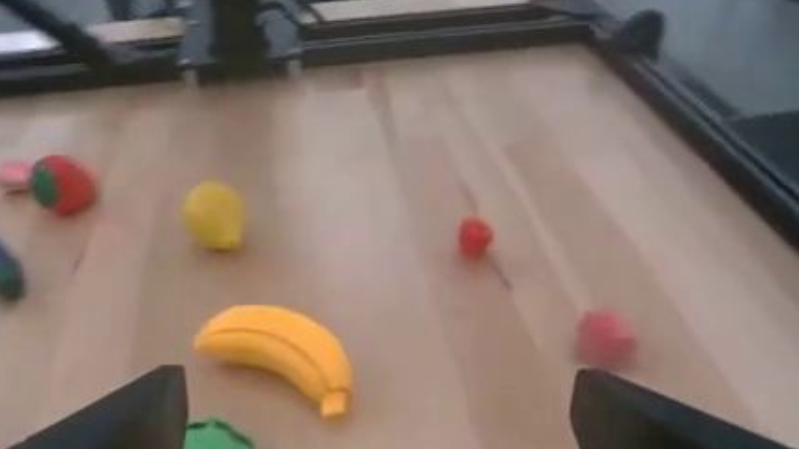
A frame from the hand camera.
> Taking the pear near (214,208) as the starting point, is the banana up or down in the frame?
Down
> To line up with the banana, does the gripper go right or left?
Left
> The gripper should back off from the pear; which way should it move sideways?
Right
